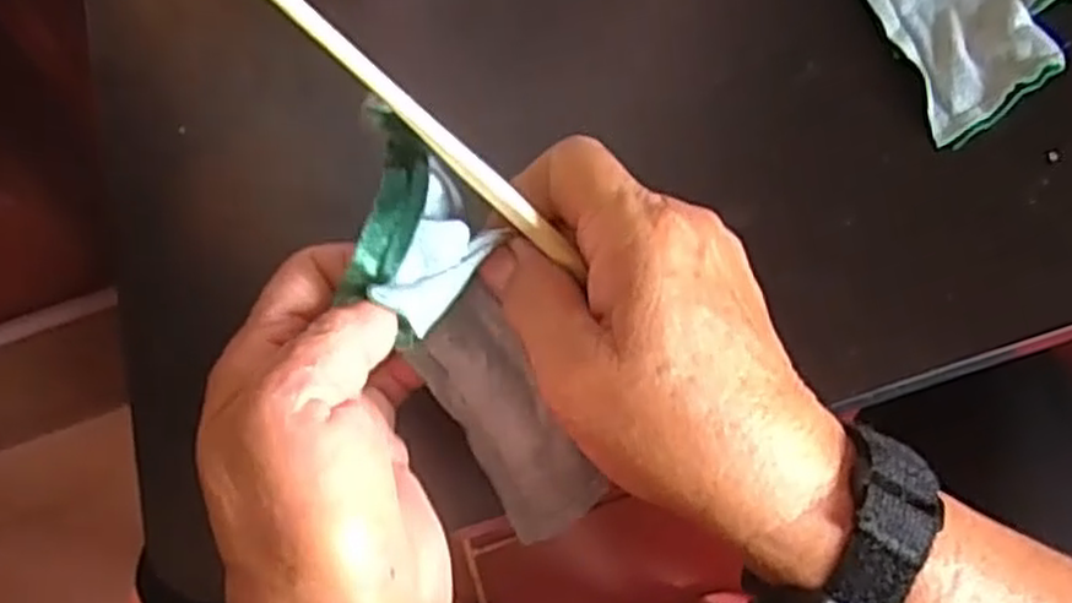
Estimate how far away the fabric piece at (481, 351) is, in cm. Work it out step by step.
Endpoints: (367, 97), (547, 538)
Physical span ~ 14.8 cm
Apparent span = sqrt((547 - 367)**2 + (538 - 97)**2) = 476 px
Focal length ~ 930 px
Depth = focal length * physical span / apparent span = 930 * 14.8 / 476 = 28.9 cm
